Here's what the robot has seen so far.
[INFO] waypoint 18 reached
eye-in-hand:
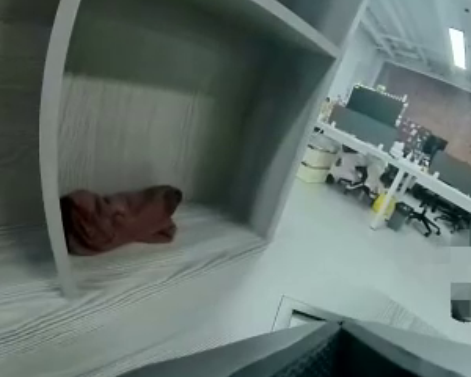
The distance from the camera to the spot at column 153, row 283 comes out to 25 cm.
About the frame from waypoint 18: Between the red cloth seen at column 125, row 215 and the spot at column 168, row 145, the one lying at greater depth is the spot at column 168, row 145.
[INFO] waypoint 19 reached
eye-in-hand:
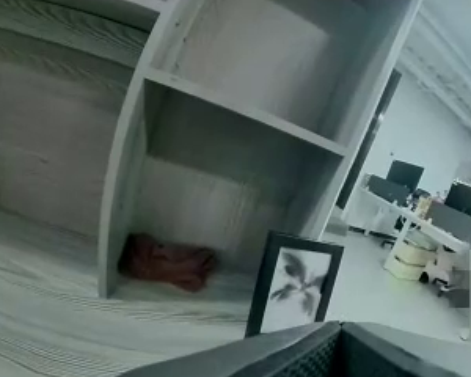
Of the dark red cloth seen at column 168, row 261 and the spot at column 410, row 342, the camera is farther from the dark red cloth seen at column 168, row 261.
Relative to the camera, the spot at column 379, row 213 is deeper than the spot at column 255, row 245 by 283 cm.
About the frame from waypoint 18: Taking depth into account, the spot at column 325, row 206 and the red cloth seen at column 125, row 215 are 231 cm apart.
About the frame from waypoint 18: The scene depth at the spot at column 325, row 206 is 234 cm.
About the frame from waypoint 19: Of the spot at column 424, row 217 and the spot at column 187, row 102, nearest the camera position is the spot at column 187, row 102.
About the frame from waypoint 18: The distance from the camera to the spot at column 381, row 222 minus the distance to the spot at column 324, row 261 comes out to 191 cm.
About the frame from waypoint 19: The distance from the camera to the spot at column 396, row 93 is 291 cm.
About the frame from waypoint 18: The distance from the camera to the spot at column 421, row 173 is 161 cm.
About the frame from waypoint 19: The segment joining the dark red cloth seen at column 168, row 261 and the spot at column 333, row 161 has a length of 29 cm.
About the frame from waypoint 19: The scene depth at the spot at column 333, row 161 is 31 cm.
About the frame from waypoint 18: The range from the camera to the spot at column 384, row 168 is 253 cm.
